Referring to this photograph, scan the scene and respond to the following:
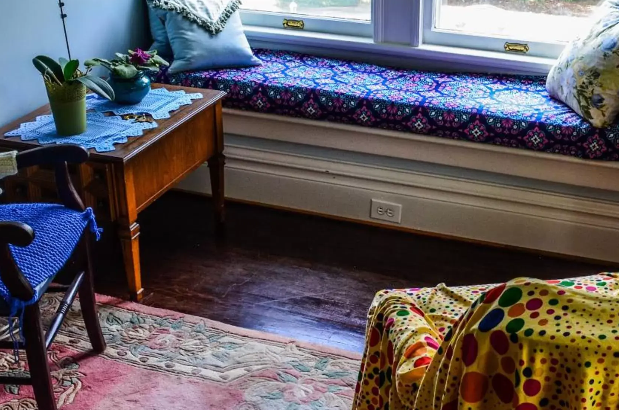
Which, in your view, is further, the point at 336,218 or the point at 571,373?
the point at 336,218

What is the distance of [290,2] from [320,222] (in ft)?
3.31

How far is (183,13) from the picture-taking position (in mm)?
3753

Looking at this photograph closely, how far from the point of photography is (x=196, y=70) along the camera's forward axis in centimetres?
377

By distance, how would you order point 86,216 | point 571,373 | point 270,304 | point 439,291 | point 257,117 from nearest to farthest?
point 571,373, point 439,291, point 86,216, point 270,304, point 257,117

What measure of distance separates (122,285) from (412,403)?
1.67m

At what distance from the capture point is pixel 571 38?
3513 mm

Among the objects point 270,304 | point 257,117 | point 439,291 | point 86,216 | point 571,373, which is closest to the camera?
point 571,373

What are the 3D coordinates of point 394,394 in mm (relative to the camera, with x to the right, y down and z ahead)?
(172, 381, 1865)

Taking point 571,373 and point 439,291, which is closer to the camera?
point 571,373

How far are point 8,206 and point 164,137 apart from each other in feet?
2.13

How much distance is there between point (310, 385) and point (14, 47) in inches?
62.1

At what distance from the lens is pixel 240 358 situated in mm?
2785

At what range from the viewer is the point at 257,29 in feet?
13.3

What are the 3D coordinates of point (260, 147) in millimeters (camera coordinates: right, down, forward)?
(-196, -232, 3755)

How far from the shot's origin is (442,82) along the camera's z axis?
3.59 metres

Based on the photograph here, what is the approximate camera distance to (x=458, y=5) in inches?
146

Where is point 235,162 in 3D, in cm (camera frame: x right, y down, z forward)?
(-30, -17, 381)

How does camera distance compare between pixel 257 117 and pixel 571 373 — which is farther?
pixel 257 117

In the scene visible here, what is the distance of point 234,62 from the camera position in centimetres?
378

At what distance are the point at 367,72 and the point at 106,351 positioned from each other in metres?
1.57

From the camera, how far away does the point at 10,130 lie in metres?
3.08

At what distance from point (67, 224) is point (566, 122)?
5.47 ft
